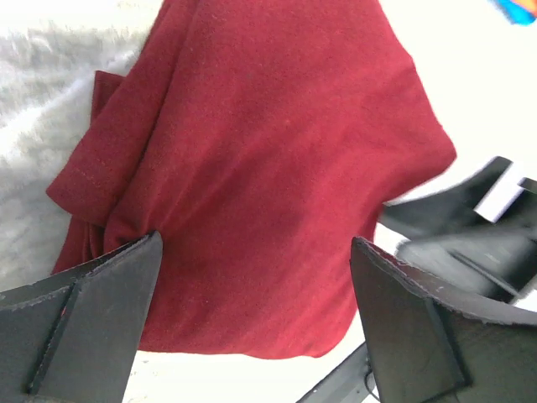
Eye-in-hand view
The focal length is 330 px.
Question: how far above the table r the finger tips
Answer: 4 cm.

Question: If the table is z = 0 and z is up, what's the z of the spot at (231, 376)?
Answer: 0 cm.

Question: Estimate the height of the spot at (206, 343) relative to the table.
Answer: 2 cm.

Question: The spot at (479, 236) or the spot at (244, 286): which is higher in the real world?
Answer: The spot at (479, 236).

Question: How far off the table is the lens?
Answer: 14 cm.

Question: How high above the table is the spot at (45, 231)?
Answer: 0 cm.

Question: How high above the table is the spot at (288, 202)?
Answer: 2 cm.

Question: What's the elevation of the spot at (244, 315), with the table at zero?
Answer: 2 cm.

